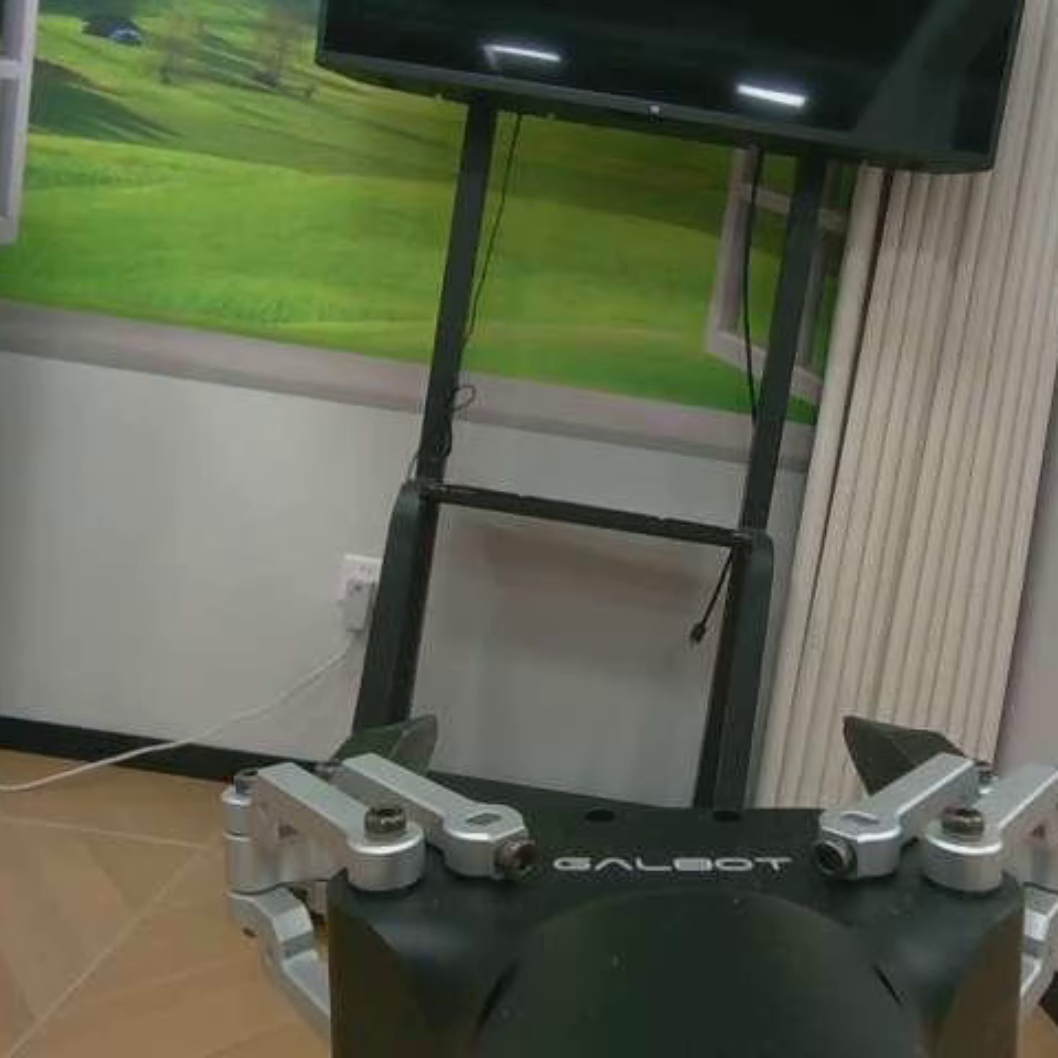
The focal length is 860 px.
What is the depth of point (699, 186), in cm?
144.2
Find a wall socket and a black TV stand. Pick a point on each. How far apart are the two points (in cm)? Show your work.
Wall socket: pixel (358, 567), depth ≈ 148.2 cm
Black TV stand: pixel (393, 660), depth ≈ 123.3 cm
Difference in the image plane ≈ 17.2 cm
Depth difference = 148.2 − 123.3 = 24.9 cm
Total distance = √(difference in the image plane² + depth difference²) = √(17.2² + 24.9²) = 30.3 cm
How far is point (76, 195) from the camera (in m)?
1.419
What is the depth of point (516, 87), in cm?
118.7
